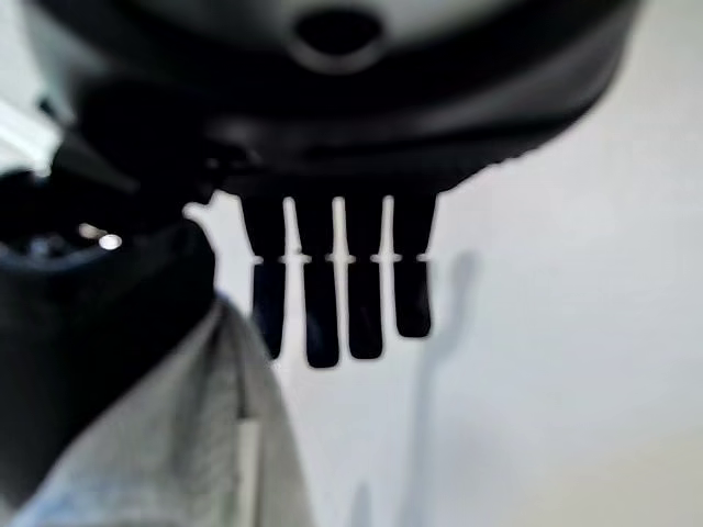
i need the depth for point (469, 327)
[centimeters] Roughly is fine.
It's about 30 cm away.
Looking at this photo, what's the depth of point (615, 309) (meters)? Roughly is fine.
Estimated at 0.21 m.
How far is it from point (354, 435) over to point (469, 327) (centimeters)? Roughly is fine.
About 18 cm apart.
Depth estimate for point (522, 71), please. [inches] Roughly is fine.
2 in.
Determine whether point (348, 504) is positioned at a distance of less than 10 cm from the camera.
no
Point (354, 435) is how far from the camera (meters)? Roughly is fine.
Approximately 0.37 m.
